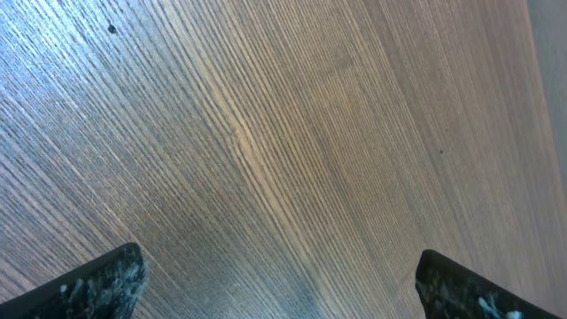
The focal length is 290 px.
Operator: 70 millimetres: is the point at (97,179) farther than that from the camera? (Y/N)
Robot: Y
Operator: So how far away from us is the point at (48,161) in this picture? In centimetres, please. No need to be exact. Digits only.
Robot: 11
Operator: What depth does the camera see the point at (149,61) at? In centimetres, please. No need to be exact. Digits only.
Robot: 13
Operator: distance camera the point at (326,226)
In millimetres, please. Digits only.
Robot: 178
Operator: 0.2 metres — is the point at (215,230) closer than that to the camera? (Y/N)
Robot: Y
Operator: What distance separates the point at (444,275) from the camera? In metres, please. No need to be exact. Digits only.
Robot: 0.08
